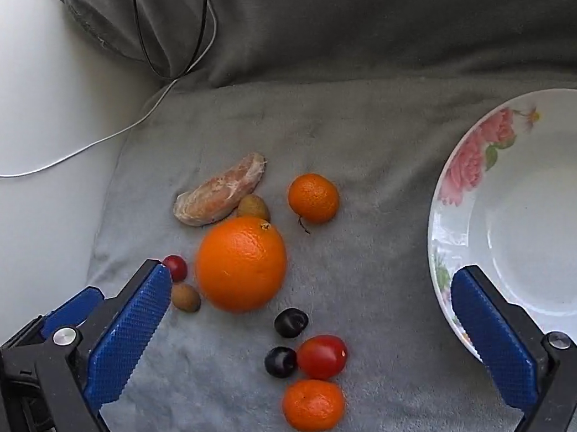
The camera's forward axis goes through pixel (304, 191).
In centimeters, what is the displacement from the camera's optical center to the small mandarin? Use the axes x right, y down, z forward.
(0.4, 2.0, 23.0)
